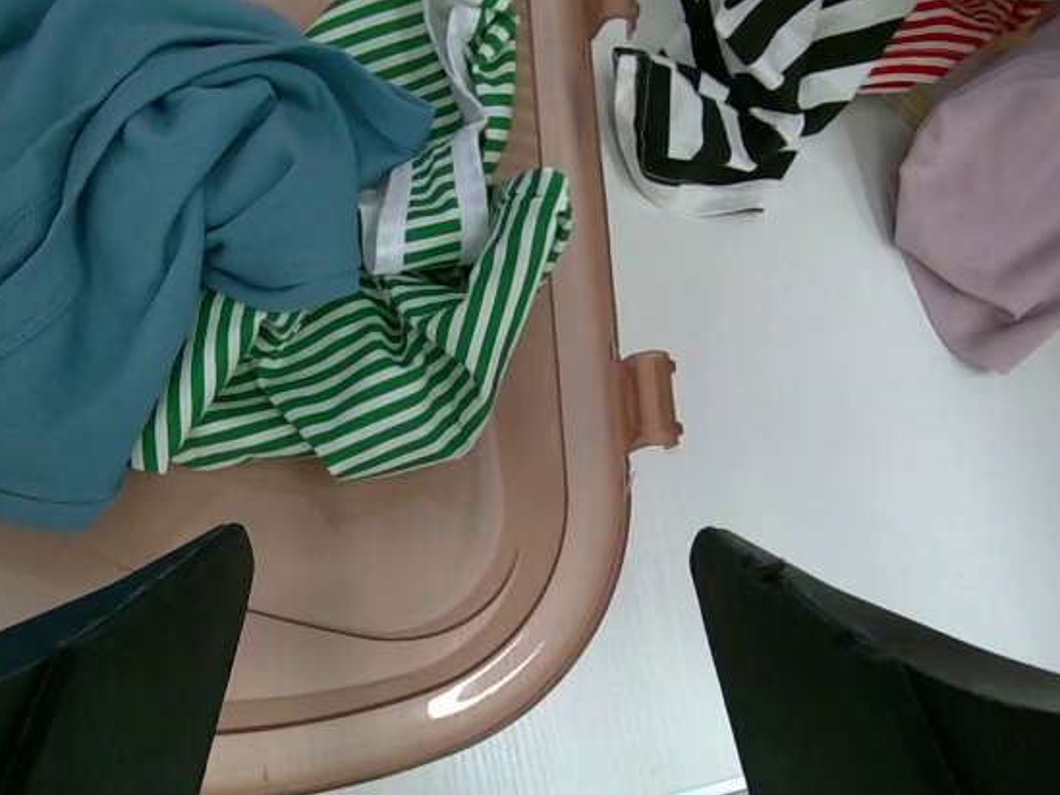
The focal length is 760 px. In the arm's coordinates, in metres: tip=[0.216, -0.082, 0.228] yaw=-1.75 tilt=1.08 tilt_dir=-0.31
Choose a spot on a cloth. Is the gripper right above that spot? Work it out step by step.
Cloth: at (95, 149)
Going straight down, the gripper lands at: (373, 574)
Gap right in the image ≈ -0.121 m
Gap up in the image ≈ 0.155 m
Image right, in the arm's axes = (cos(yaw), sin(yaw)) = (cos(-1.75), sin(-1.75)) = (-0.178, -0.984)
Image up, in the arm's axes = (-sin(yaw), cos(yaw)) = (0.984, -0.178)
Move = gap right * image right + gap up * image up = -0.121 * (-0.178, -0.984) + 0.155 * (0.984, -0.178) = (0.174, 0.091) m
Goal = tip + move = (0.216, -0.082) + (0.174, 0.091) = (0.390, 0.009) m
Length of the move = sqrt(0.174^2 + 0.091^2) = 0.196 m
Lined up (within 0.02 m)? 0.196 >= 0.02, so no
